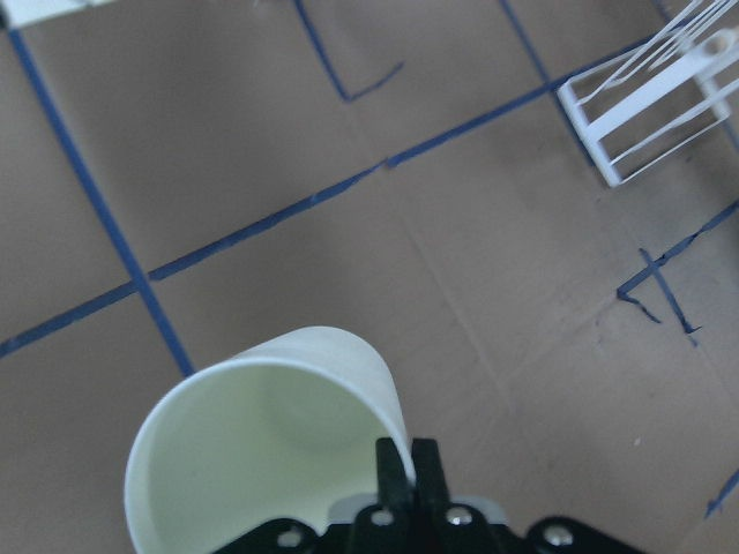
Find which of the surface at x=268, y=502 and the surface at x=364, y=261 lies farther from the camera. The surface at x=364, y=261.
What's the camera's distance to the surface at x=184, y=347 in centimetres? Approximately 43.9 centimeters.
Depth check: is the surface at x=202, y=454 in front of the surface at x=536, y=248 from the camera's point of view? Yes.
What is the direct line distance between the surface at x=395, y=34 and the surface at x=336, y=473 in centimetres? Approximately 49.9 centimeters.
